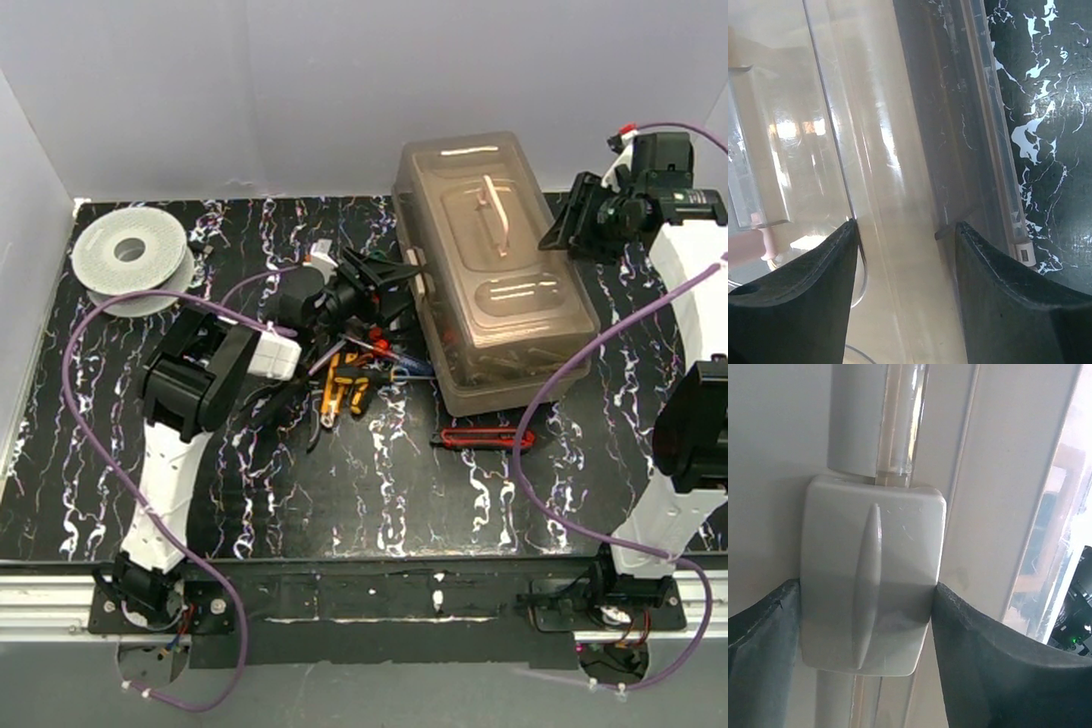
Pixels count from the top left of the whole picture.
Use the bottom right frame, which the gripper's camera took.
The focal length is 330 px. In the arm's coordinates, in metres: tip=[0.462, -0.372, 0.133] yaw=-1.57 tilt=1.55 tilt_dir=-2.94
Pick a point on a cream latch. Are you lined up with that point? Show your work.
Cream latch: pixel (870, 538)
Spot straight below the gripper: (745, 579)
Offset right in the image ≈ 0.031 m
Offset up in the image ≈ 0.004 m
Image right, in the arm's axes = (cos(yaw), sin(yaw)) = (cos(-1.57), sin(-1.57)) = (0.001, -1.000)
Image up, in the arm's axes = (-sin(yaw), cos(yaw)) = (1.000, 0.001)
Move = offset right × image right + offset up × image up = 0.031 × (0.001, -1.000) + 0.004 × (1.000, 0.001) = (0.004, -0.031) m
Target = tip + move = (0.462, -0.372) + (0.004, -0.031) = (0.466, -0.403) m
Distance to move = √(0.004² + (-0.031)²) = 0.031 m
Lined up (within 0.02 m)? 0.031 ≥ 0.02, so no
